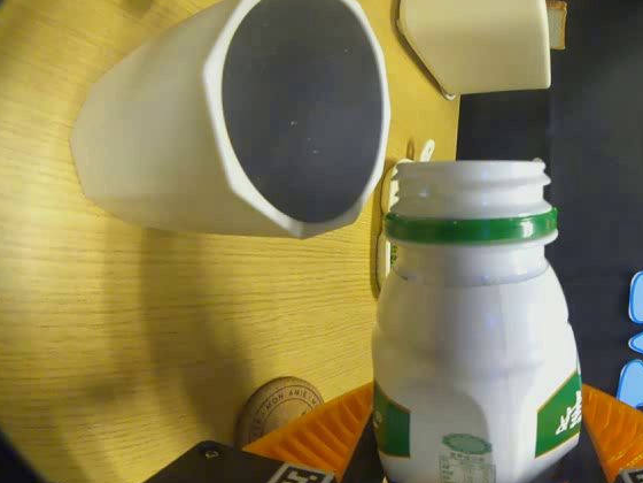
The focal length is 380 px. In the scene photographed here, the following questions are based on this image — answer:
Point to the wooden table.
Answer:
[70,323]

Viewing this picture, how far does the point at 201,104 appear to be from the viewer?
0.267ft

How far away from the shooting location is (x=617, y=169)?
56.2 centimetres

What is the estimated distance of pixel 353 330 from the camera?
1.127 feet

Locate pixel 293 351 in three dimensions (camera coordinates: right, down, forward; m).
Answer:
(-0.026, 0.090, 0.270)

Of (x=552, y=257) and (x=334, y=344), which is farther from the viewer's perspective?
(x=552, y=257)

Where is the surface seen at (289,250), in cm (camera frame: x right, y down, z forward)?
(-2.3, 0.7, 27.2)

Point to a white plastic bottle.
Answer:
[477, 323]

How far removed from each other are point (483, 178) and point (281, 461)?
95 mm

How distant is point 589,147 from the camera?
1.947 ft

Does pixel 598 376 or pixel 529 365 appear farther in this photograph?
pixel 598 376

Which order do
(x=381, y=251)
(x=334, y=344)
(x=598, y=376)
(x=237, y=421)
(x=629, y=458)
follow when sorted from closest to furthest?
1. (x=629, y=458)
2. (x=237, y=421)
3. (x=334, y=344)
4. (x=381, y=251)
5. (x=598, y=376)

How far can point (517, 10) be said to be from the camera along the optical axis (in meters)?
0.292

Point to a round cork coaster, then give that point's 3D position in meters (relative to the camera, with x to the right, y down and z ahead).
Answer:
(276,404), at (-0.041, 0.122, 0.236)

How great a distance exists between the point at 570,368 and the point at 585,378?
73.9cm

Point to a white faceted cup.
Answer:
[149,129]

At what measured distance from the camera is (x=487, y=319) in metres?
0.074

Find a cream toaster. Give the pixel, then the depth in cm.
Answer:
(477,25), 32.5 cm

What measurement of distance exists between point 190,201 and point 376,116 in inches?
3.03

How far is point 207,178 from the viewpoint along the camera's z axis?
98mm

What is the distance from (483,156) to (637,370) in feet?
2.057

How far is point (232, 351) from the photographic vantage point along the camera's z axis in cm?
21.8
